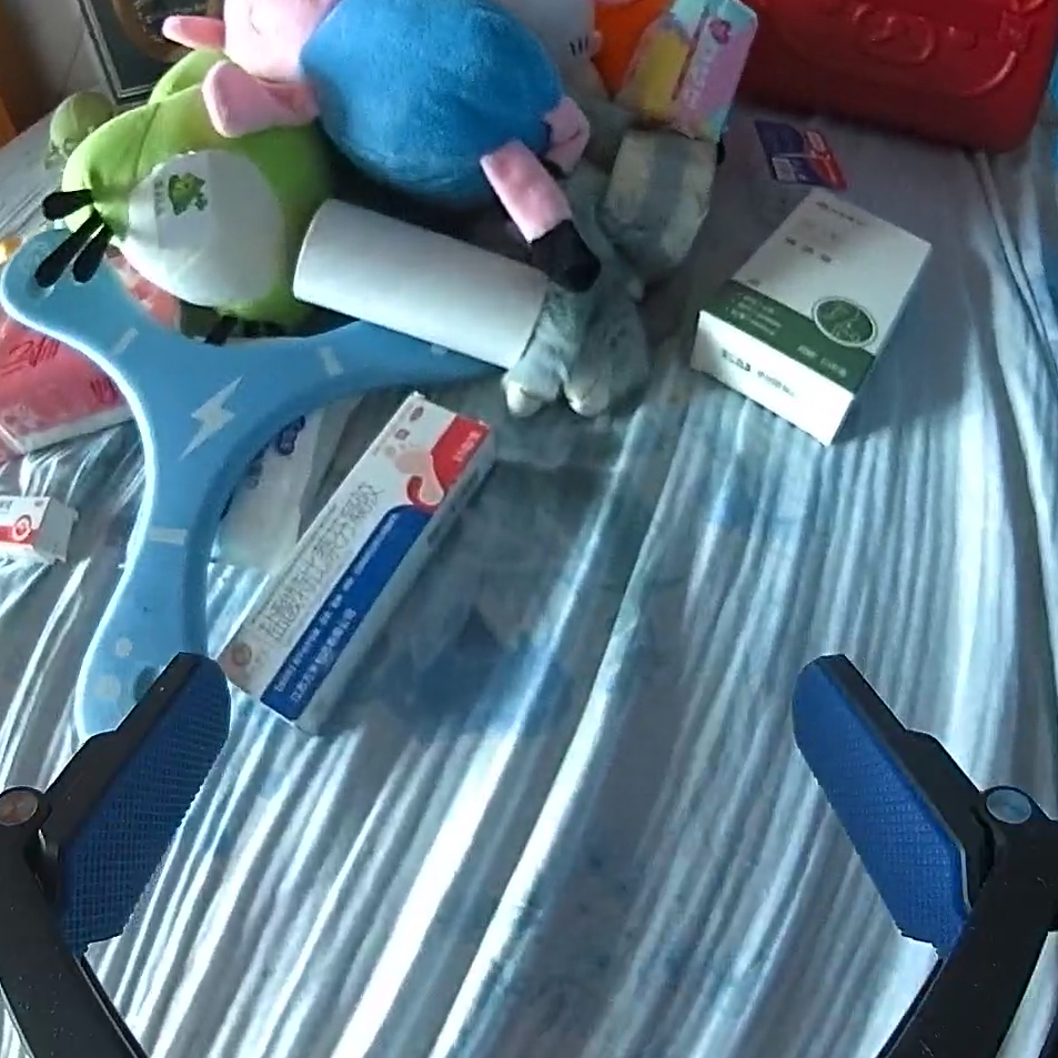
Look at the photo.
Input: From the camera's view, can you rule out the blue boomerang being to the right of the plush toys?
Output: Yes
Input: If a pointer landed on the plush toys when it was meant for the blue boomerang, which direction would correct it, left or right?
Output: Left
